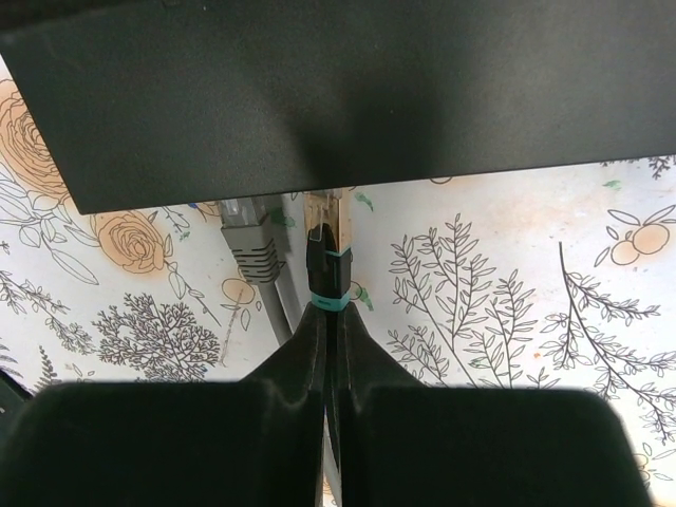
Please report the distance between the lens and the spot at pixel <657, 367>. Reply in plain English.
The spot at pixel <657, 367> appears at a camera distance of 14.5 centimeters.
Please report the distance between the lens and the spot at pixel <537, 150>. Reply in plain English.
The spot at pixel <537, 150> appears at a camera distance of 9.2 centimeters.
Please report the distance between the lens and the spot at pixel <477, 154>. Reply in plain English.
The spot at pixel <477, 154> appears at a camera distance of 9.5 centimeters.
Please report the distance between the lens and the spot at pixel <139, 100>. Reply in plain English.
The spot at pixel <139, 100> appears at a camera distance of 9.6 centimeters.
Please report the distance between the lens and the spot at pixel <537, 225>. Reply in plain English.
The spot at pixel <537, 225> appears at a camera distance of 12.6 centimeters.
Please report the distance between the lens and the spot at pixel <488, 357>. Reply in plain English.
The spot at pixel <488, 357> appears at a camera distance of 15.3 centimeters.
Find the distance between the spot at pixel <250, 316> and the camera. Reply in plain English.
The distance from the camera to the spot at pixel <250, 316> is 16.0 centimeters.
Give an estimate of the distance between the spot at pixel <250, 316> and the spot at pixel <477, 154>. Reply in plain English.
The estimated distance from the spot at pixel <477, 154> to the spot at pixel <250, 316> is 10.3 centimeters.
